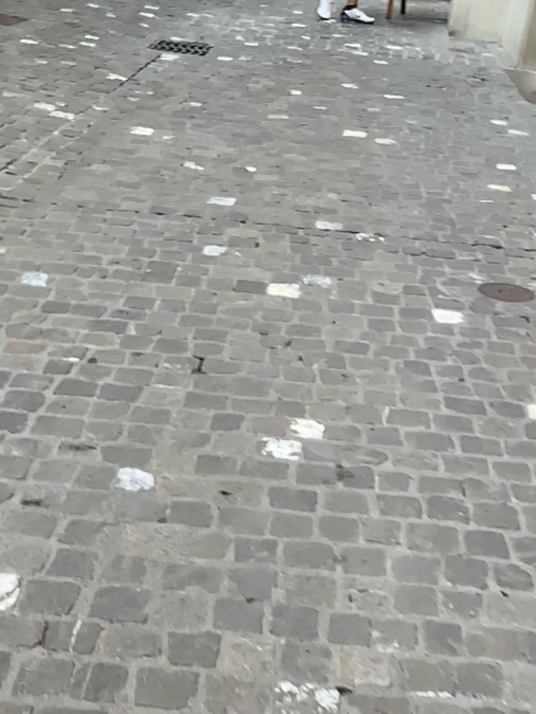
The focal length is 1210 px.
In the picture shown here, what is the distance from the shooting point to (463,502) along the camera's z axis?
8.37 feet

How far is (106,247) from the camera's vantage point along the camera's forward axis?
3906mm

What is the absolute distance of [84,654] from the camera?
6.47ft

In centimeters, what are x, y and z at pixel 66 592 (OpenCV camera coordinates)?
(-35, 42, 213)

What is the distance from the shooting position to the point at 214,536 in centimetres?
236

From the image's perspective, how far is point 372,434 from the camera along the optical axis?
2.82 meters

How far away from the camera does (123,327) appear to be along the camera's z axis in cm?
330

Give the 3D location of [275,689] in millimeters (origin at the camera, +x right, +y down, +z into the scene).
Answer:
(13, 532, 1931)

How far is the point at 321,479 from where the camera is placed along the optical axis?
260 cm

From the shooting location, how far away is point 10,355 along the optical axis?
10.1 feet

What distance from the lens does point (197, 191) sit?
4582 mm
